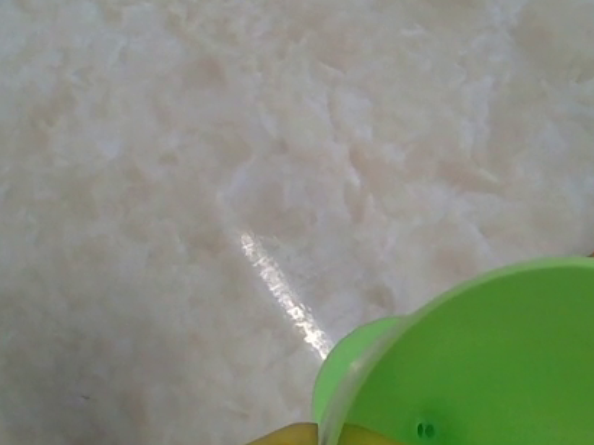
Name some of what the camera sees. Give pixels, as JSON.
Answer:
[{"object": "lime-green plastic wine glass", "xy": [575, 392]}]

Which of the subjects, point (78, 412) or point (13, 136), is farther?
point (13, 136)

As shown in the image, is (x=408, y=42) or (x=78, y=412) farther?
(x=408, y=42)

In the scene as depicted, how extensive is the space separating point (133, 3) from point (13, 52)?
0.322 feet

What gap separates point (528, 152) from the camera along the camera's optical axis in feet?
1.21

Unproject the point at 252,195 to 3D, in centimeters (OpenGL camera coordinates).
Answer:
(-3.0, 1.7, -38.2)

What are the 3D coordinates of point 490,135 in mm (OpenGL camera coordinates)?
(129, 58, -375)

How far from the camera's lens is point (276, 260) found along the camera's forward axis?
366 millimetres

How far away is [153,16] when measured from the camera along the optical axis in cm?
43.4

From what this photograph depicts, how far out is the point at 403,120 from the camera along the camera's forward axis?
1.263 feet

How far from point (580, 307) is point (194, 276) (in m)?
0.29

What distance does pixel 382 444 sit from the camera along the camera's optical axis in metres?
0.08

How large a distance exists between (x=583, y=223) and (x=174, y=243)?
0.26 meters

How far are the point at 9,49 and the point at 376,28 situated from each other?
27.8 cm

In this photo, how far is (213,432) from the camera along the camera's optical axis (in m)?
0.34

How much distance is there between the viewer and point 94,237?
1.266 ft

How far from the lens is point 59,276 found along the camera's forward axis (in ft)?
1.25

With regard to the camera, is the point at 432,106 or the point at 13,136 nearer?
the point at 432,106
